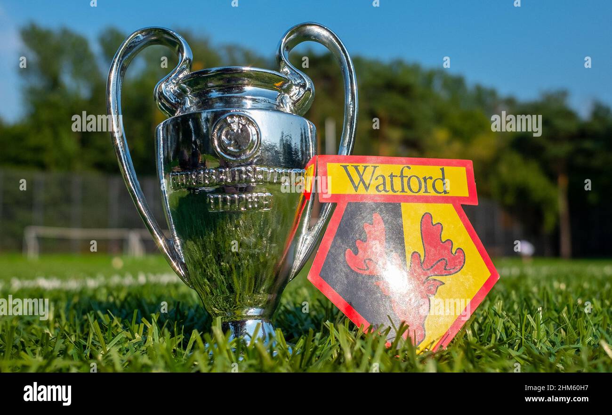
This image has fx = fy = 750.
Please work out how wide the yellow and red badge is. About 80 millimeters.
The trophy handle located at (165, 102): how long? About 119 millimeters.
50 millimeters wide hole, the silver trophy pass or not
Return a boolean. False
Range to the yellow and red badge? About 338 millimeters.
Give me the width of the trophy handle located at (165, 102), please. About 30 millimeters.
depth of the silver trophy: About 317 millimeters.
